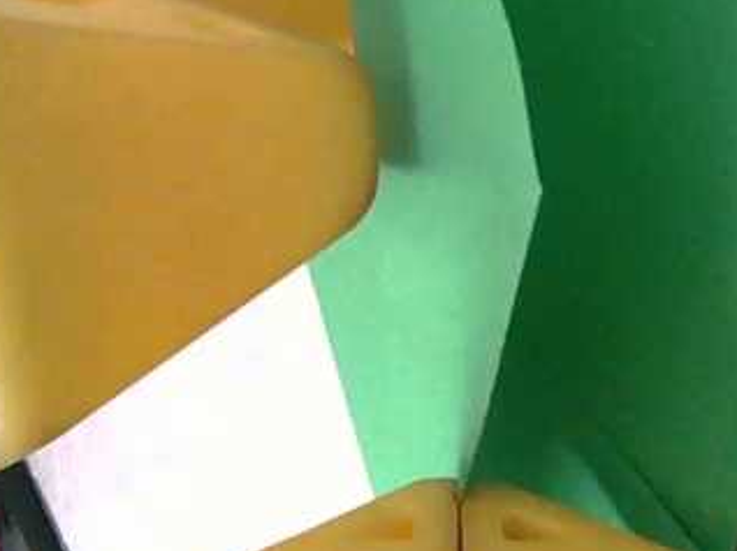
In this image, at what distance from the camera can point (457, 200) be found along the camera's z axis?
0.322 feet

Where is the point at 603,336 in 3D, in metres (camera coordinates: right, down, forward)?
(0.026, 0.007, 0.099)

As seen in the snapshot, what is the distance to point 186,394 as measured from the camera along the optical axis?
21.3cm

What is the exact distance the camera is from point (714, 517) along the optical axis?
9.0cm

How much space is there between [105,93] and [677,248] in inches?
2.17

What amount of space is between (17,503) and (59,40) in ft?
1.125

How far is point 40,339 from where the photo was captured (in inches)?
2.68

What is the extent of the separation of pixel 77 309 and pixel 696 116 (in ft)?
0.186

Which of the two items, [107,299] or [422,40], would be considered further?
[422,40]

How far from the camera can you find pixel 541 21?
98 millimetres

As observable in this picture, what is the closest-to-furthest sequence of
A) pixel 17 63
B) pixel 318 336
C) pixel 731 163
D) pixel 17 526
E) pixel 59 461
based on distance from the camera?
1. pixel 17 63
2. pixel 731 163
3. pixel 318 336
4. pixel 59 461
5. pixel 17 526

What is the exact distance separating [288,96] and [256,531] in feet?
0.443

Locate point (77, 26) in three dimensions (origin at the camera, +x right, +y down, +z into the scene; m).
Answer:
(-0.020, -0.017, 0.063)

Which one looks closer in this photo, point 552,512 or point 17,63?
point 17,63

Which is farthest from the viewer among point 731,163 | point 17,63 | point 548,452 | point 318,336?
point 318,336

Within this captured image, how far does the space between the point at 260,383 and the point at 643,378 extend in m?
0.097

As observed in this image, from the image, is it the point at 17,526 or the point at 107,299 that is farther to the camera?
the point at 17,526

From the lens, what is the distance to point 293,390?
0.167 meters

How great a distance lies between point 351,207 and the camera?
0.083 m

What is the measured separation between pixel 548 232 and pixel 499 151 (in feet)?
0.051

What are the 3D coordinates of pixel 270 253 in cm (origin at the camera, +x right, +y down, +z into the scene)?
(-0.8, -0.2, 7.9)

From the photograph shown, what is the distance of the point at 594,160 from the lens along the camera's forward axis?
9.5cm

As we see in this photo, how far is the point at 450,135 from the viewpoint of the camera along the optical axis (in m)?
0.094
